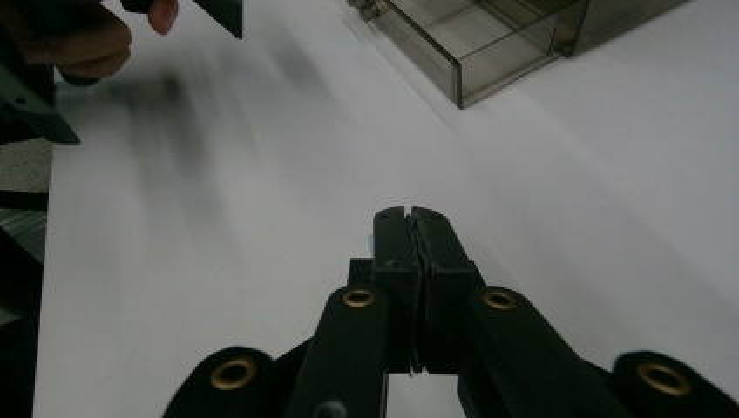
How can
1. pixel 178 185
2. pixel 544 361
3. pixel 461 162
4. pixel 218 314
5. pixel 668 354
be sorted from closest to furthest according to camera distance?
pixel 544 361
pixel 668 354
pixel 218 314
pixel 461 162
pixel 178 185

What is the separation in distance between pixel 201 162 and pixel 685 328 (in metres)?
0.24

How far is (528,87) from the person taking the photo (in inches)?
8.48

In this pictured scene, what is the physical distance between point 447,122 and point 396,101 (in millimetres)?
36

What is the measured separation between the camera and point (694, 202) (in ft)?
0.53

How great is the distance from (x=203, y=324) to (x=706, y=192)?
0.23m

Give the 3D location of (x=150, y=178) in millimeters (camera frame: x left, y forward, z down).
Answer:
(132, 229, -18)

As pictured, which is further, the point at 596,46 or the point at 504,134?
the point at 596,46

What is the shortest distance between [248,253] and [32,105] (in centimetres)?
10.2

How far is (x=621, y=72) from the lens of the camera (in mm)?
210

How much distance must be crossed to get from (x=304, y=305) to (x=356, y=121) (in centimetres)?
11.3

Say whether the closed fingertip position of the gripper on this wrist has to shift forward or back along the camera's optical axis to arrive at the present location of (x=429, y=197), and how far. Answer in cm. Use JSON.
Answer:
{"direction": "forward", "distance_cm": 7.5}

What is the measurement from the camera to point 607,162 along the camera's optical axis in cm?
17.9

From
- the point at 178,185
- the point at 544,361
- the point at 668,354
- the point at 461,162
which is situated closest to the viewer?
the point at 544,361

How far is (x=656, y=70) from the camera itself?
0.21 m

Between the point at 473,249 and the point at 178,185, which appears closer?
the point at 473,249

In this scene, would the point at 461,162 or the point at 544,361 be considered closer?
the point at 544,361

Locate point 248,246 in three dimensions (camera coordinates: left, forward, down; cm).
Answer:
(6.0, 18.9, 1.9)

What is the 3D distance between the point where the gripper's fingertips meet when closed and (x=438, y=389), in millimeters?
68

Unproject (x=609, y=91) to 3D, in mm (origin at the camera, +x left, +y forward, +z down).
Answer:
(-130, 204, -64)

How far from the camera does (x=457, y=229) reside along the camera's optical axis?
0.17m

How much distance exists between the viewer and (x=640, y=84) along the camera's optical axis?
0.20 m

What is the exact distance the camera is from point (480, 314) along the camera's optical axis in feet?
0.21

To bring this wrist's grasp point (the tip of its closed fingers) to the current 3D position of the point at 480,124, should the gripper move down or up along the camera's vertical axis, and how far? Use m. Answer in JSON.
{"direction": "up", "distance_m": 0.053}

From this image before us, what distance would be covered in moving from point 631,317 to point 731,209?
0.07 m

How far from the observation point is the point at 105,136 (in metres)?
0.26

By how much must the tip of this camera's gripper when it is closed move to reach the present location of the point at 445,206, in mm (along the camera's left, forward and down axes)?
(-28, 70, -8)
